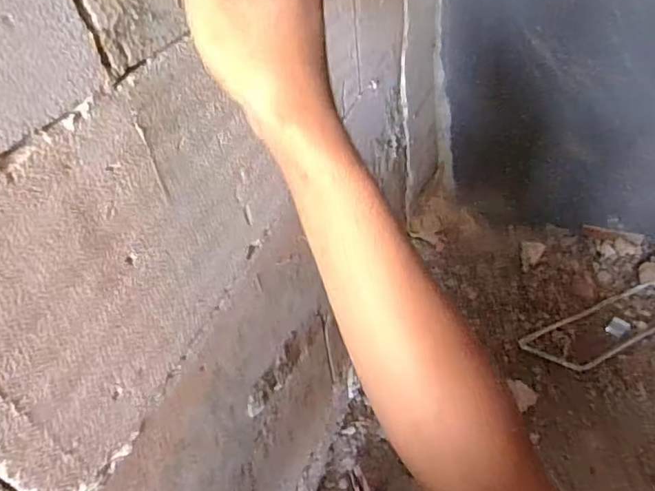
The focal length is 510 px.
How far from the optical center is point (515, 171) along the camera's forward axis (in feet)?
4.024

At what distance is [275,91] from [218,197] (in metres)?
0.202

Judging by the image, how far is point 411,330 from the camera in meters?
0.265

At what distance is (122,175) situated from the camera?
0.334m

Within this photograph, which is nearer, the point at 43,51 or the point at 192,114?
the point at 43,51

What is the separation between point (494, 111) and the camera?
122.7 cm

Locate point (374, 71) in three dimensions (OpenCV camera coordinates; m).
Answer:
(0.078, -0.266, 0.797)

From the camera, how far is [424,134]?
1183 mm

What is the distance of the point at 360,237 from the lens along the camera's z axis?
25.8 cm

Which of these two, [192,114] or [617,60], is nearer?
[192,114]

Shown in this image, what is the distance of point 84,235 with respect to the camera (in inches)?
12.29

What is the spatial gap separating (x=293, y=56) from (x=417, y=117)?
922 millimetres

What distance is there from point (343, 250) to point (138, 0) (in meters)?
0.197

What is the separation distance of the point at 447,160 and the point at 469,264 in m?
0.271

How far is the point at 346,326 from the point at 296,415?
0.445 meters

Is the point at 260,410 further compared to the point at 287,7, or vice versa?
the point at 260,410

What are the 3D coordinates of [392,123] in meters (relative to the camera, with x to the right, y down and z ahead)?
(0.125, -0.221, 0.936)

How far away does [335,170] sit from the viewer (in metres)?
0.251

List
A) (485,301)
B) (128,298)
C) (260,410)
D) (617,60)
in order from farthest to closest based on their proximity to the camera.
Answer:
(485,301)
(617,60)
(260,410)
(128,298)

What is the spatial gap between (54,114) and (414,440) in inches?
10.01

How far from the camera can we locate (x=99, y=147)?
0.314 meters

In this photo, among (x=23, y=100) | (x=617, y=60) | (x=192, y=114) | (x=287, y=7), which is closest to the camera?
(x=287, y=7)

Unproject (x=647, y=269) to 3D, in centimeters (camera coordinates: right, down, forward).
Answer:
(76.9, 5.8, 111.4)
